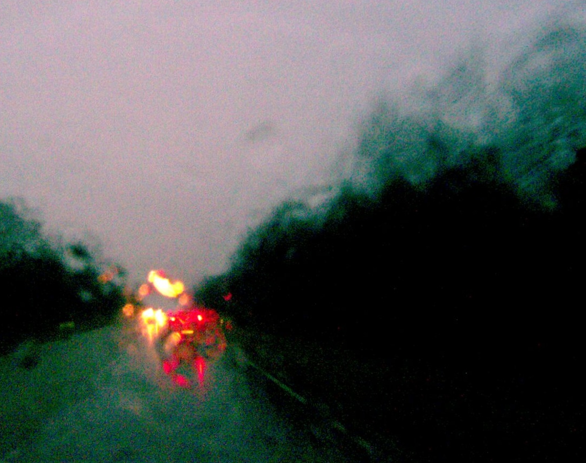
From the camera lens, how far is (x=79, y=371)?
11376 millimetres

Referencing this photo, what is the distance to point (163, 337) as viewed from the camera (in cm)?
2097

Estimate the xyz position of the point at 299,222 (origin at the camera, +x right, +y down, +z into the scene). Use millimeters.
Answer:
(150, -511, 38187)

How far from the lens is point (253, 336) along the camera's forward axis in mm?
24746

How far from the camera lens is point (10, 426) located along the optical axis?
19.4 ft

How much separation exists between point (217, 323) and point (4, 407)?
24371 mm

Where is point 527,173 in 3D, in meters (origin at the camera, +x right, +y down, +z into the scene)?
(6.37, -1.49, 17.31)

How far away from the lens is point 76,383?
9.60m

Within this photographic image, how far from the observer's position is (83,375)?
10.7 metres

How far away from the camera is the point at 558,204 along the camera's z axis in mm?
15377

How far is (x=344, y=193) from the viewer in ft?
69.9

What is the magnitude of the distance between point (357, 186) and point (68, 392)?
45.9 feet

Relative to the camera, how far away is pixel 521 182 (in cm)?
1755

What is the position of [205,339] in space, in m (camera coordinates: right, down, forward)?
(-3.66, 4.43, 21.18)

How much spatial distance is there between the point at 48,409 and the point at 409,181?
51.2 feet
